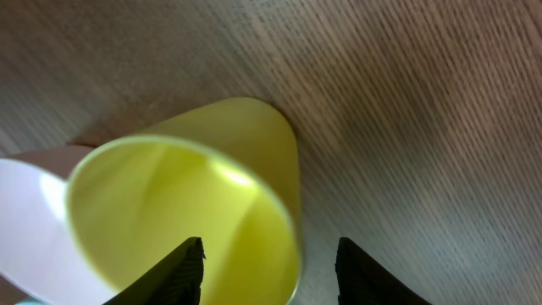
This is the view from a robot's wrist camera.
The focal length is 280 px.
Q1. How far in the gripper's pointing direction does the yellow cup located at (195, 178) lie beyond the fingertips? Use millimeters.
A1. roughly 62 mm

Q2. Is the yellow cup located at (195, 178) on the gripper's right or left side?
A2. left

